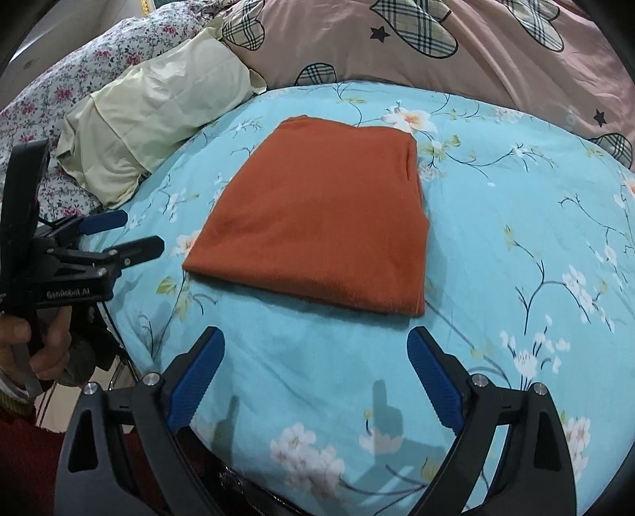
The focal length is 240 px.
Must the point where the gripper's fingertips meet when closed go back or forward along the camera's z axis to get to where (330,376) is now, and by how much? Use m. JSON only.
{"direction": "forward", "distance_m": 0.036}

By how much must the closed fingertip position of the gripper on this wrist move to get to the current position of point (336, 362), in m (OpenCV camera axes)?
(0.015, 0.038, 0.042)

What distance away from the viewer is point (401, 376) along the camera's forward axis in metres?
0.149

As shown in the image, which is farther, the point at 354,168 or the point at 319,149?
the point at 319,149

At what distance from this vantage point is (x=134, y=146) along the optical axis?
0.400 meters

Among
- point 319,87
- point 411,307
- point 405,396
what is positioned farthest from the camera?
point 319,87

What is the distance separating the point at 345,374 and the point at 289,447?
2.68 inches

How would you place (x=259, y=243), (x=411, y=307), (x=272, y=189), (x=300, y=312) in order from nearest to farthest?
(x=411, y=307), (x=300, y=312), (x=259, y=243), (x=272, y=189)

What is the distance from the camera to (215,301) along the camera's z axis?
0.735ft

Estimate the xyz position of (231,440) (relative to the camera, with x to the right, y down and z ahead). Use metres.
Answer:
(-0.064, 0.136, 0.142)

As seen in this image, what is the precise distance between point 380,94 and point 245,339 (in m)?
0.536

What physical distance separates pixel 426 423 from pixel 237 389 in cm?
14.3

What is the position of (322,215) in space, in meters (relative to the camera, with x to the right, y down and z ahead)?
(0.007, -0.044, 0.227)

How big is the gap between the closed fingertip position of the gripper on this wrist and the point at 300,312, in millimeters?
77

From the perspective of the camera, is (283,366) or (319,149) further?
(319,149)

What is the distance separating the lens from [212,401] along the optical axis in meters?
0.167

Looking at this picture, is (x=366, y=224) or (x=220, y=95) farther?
(x=220, y=95)

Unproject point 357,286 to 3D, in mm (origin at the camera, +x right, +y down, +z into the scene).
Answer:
(32, 18, 181)

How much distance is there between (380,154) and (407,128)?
0.147 meters

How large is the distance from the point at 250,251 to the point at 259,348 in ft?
0.295

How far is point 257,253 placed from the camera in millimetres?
220

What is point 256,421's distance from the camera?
0.151 metres

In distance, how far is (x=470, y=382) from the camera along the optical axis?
6.6cm

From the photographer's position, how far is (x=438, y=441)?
107mm

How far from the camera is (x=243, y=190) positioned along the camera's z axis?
0.888ft

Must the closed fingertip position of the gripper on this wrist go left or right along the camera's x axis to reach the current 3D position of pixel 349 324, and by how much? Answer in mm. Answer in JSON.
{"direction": "right", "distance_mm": 27}

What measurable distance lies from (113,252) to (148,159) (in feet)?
1.560
